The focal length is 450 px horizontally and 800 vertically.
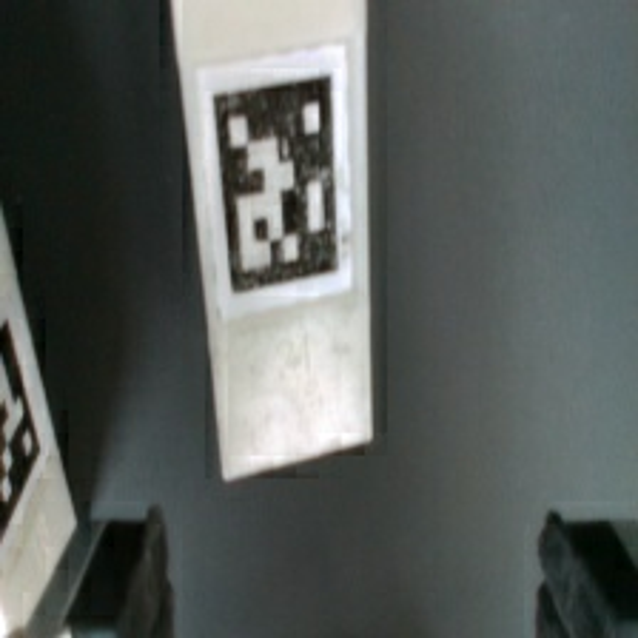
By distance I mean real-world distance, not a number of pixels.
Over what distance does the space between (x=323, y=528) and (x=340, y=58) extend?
8.4 centimetres

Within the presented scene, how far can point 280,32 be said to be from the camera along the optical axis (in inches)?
2.74

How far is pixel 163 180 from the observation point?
10.3 cm

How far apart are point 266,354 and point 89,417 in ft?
0.192

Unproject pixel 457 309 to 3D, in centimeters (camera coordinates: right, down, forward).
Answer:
(3.6, -0.1, 12.2)

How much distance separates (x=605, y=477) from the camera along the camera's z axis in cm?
14.4

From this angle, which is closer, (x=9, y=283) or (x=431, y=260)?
(x=9, y=283)

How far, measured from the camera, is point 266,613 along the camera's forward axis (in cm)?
13.7

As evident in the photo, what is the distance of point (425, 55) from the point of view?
10.6 cm

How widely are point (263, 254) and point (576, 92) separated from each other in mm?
86

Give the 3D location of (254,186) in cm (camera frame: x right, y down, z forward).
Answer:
(-1.1, -1.2, 7.5)

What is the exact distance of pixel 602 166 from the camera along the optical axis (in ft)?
0.391

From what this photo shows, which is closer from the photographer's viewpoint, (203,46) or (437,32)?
(203,46)

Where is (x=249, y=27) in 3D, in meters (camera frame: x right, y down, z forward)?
(-0.011, -0.025, 0.069)

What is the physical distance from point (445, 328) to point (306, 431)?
2.09 inches

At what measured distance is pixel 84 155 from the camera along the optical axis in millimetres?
100

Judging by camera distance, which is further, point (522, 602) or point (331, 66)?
point (522, 602)

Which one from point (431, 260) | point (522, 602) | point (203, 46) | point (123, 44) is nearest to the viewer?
point (203, 46)

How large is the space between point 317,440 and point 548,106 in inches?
3.01

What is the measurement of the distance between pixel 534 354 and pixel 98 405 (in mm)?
118

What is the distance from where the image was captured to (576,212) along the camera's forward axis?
0.397 ft

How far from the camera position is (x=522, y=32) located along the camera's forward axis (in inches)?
4.26

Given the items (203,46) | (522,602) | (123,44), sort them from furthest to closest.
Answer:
(522,602), (123,44), (203,46)
